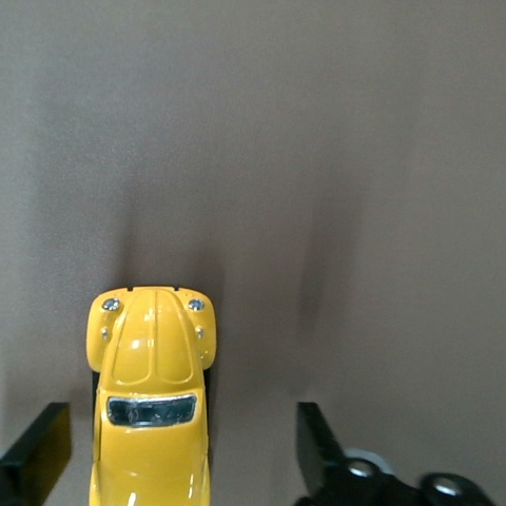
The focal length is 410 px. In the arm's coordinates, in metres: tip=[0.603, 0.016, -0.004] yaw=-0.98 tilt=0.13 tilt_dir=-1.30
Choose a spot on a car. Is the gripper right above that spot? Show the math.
Car: pixel (149, 401)
Going straight down, the gripper lands at: (184, 412)
Error right in the image: about -0.012 m
Error up in the image: about 0.022 m
Image right, in the arm's axes = (cos(yaw), sin(yaw)) = (cos(-0.98), sin(-0.98)) = (0.557, -0.830)
Image up, in the arm's axes = (-sin(yaw), cos(yaw)) = (0.830, 0.557)
Move = error right * image right + error up * image up = -0.012 * (0.557, -0.830) + 0.022 * (0.830, 0.557) = (0.012, 0.022) m
Target = tip + move = (0.603, 0.016) + (0.012, 0.022) = (0.615, 0.038) m
Length of the move = sqrt(0.012^2 + 0.022^2) = 0.025 m
Lined up (within 0.02 m)? 0.025 >= 0.02, so no
